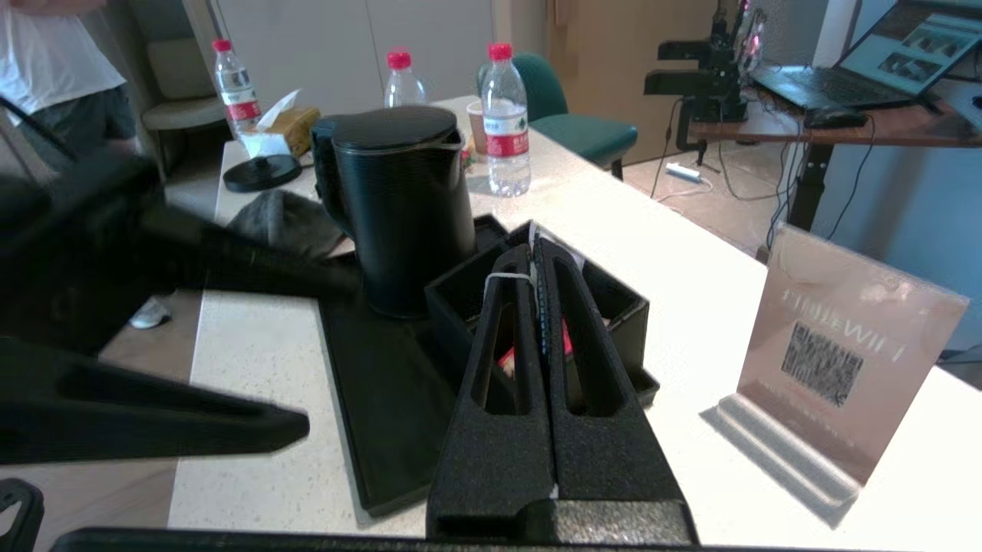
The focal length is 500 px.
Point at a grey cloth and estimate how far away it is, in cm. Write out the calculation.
Position in the image: (285, 221)
Endpoints: (246, 206), (338, 242)
Span in pixels = √((338 - 246)² + (242 - 206)²) = 99 px
Physical span ≈ 14.2 cm
Depth = focal length × physical span / span in pixels = 500 × 14.2 / 99 = 71.7 cm
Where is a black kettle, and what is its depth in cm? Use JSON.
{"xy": [387, 150], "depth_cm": 43.6}
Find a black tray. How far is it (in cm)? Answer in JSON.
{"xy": [390, 363], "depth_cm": 47.5}
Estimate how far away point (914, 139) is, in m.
0.92
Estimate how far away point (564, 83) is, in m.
2.62
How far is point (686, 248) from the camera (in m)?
0.59
